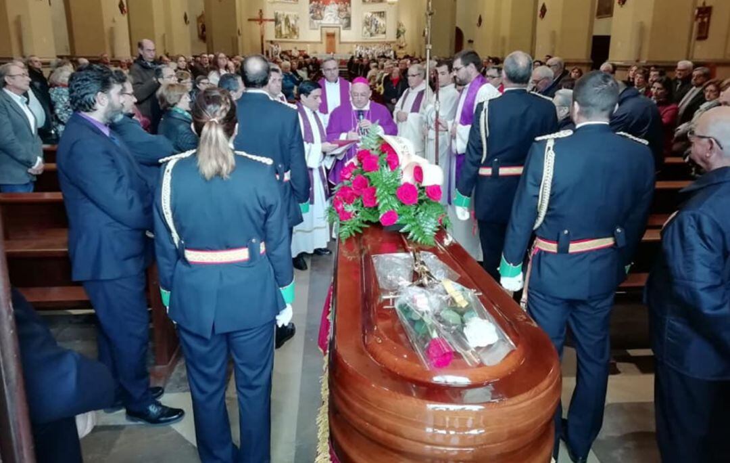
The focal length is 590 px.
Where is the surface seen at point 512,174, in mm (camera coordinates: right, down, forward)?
(962, -374, 3832)

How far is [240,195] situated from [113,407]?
1.68m

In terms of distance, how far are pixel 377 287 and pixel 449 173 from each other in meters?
3.65

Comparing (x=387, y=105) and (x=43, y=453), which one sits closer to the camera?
(x=43, y=453)

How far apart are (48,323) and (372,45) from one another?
31.1 meters

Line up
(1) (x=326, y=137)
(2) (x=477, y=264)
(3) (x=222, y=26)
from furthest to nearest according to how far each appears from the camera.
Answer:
(3) (x=222, y=26) > (1) (x=326, y=137) > (2) (x=477, y=264)

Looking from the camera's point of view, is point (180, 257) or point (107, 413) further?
point (107, 413)

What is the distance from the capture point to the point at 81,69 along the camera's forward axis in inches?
107

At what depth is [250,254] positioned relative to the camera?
90.9 inches

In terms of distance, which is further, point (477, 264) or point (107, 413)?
point (107, 413)

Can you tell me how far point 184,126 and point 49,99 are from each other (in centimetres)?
423

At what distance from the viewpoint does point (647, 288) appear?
2.40 meters

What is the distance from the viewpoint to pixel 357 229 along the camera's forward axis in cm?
275

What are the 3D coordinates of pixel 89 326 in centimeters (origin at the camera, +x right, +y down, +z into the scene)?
(-197, 68, 419)

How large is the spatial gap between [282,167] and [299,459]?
6.90 ft

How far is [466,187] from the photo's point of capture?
3.94m

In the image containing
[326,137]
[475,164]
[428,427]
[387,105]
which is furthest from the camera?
[387,105]

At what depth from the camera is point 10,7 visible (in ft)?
27.8

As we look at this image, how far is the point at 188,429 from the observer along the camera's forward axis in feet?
9.89

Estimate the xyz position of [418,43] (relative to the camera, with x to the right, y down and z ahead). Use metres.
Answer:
(2.49, -8.70, 27.16)

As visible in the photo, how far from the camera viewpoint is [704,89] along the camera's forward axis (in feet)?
20.4

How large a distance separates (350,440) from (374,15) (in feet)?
112

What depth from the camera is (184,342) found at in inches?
95.3
